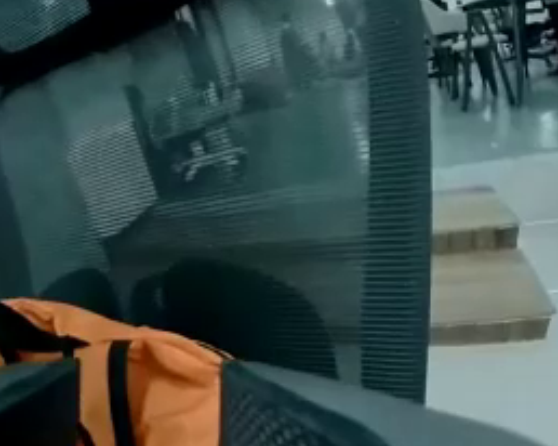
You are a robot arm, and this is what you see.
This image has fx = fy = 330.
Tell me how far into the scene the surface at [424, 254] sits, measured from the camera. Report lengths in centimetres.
~23.0 centimetres
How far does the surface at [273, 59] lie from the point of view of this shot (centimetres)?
~24.3 centimetres
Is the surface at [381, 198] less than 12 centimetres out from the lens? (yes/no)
no
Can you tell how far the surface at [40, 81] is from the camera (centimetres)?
~27.4 centimetres
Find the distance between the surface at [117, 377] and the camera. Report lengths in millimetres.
~148 millimetres
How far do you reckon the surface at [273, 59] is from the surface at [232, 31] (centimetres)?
~4.2 centimetres
